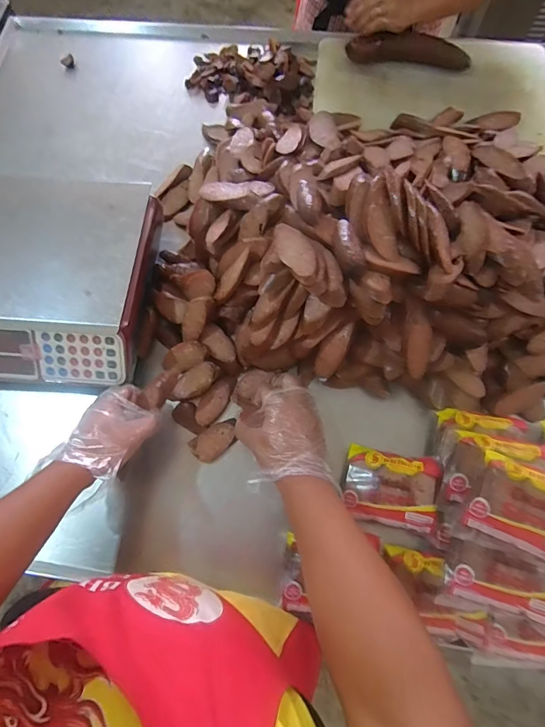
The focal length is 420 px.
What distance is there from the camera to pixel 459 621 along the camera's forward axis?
0.512 metres

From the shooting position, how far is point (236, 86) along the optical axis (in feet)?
2.730

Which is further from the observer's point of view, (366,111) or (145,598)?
(366,111)

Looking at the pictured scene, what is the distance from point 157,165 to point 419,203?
1.691 ft

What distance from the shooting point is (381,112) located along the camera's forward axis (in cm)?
77.8

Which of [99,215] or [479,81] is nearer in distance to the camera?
[99,215]

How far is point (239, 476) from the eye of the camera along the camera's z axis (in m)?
0.610

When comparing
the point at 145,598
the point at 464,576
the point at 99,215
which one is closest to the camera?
the point at 145,598

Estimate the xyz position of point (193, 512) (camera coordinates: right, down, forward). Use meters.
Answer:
(-0.114, 0.216, 0.603)

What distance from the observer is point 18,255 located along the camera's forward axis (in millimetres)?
618

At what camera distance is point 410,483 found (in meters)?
0.558

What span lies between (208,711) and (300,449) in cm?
30.1

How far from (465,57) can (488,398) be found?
2.133 ft

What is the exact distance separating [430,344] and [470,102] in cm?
50.6

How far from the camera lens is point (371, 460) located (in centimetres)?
57.8

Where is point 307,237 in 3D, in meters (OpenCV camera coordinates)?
(0.047, -0.169, 0.559)

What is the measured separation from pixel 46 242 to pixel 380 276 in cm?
49.1

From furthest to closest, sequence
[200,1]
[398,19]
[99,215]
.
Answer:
[200,1], [398,19], [99,215]

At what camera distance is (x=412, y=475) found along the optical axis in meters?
0.559

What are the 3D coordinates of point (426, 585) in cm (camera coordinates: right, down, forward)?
(19.4, 28.0, 52.5)

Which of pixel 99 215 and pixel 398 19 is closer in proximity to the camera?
pixel 99 215

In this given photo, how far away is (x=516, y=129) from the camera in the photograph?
2.409ft

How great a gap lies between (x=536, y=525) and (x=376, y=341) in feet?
0.968
